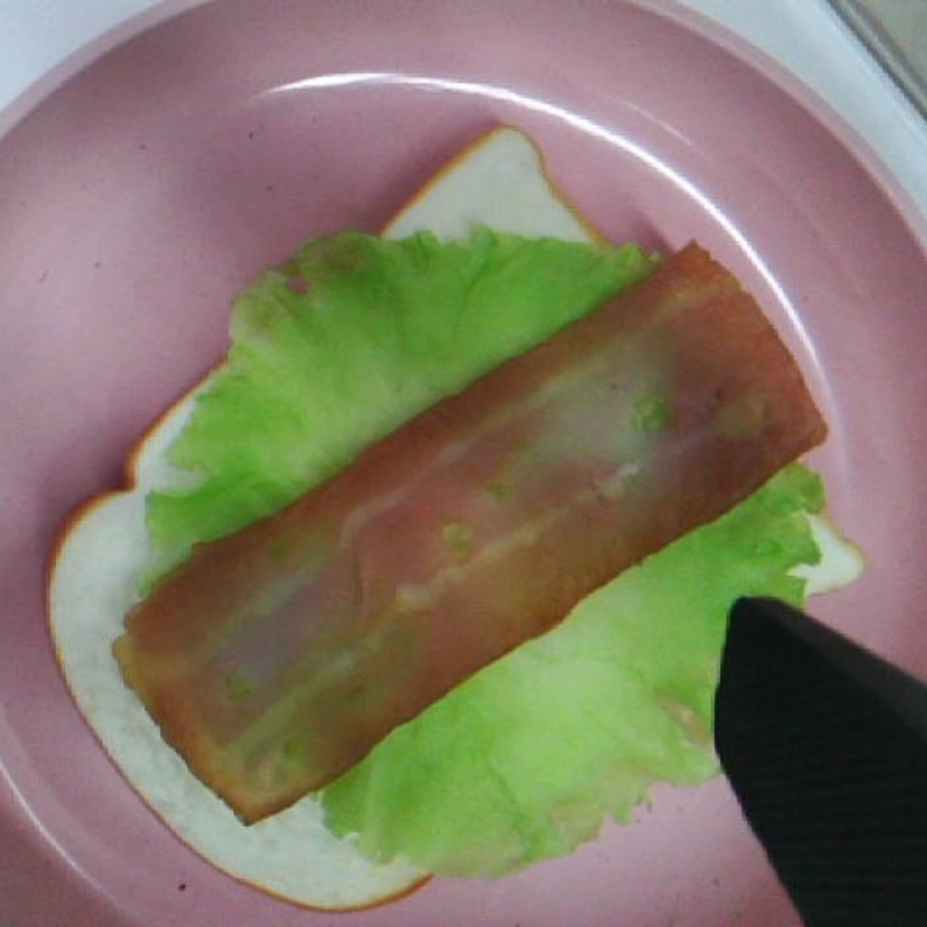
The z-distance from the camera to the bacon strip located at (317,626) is 15 cm.
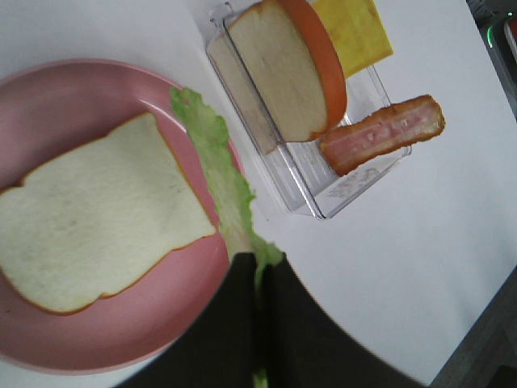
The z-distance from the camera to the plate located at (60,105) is 28 cm.
